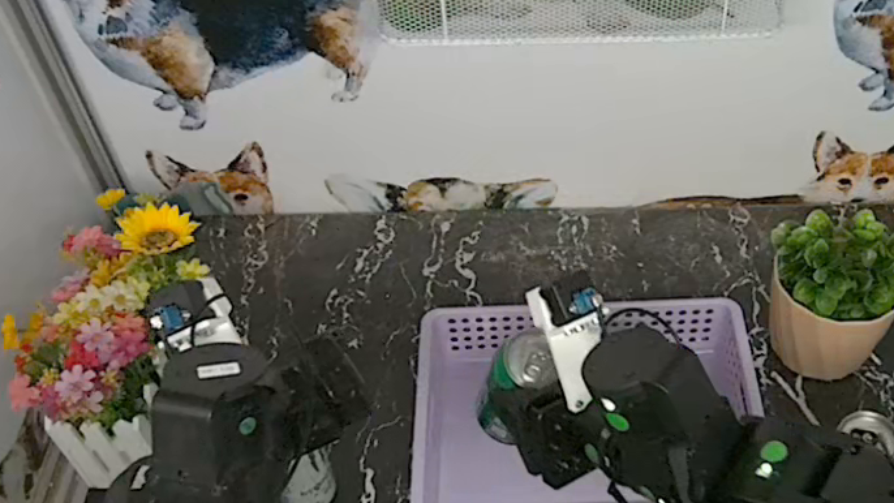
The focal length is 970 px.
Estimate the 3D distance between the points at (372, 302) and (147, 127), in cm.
34.1
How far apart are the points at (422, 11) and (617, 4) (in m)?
0.204
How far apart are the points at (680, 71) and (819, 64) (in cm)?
15.9
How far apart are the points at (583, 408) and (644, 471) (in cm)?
7.7
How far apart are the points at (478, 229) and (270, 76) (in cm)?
30.7
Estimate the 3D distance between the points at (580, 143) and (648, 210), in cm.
12.7
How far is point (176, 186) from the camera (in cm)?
123.1
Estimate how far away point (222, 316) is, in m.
0.654
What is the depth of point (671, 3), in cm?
98.4
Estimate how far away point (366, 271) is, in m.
1.186
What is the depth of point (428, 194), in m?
1.259
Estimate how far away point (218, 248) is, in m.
1.216
